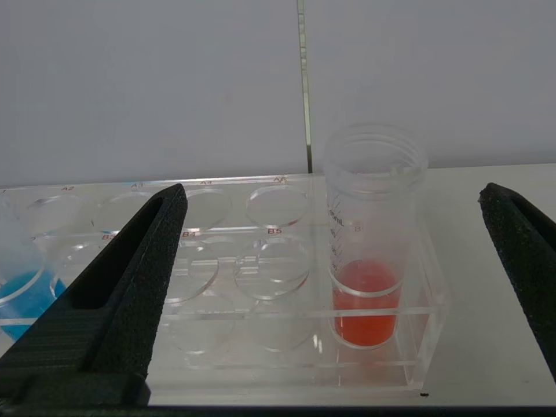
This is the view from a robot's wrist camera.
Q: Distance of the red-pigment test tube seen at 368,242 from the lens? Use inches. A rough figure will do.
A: 5 inches
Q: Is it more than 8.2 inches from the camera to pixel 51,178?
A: yes
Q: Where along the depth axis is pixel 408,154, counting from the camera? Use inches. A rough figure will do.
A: 12 inches
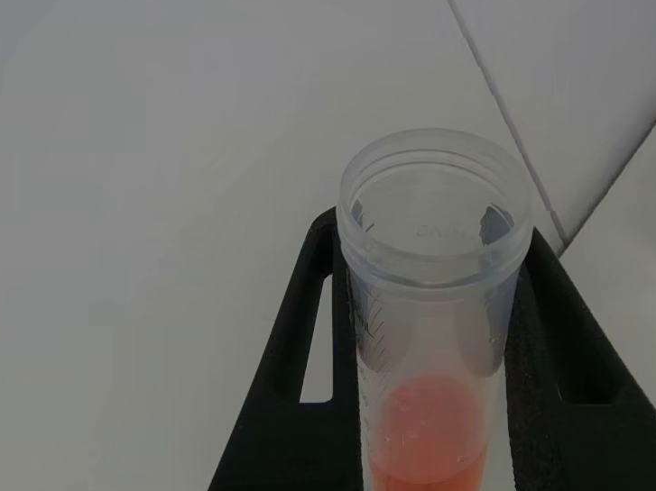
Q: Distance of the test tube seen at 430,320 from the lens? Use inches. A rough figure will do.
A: 4 inches
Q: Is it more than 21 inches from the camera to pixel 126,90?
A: no
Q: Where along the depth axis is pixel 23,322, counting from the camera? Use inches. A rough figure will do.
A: 10 inches
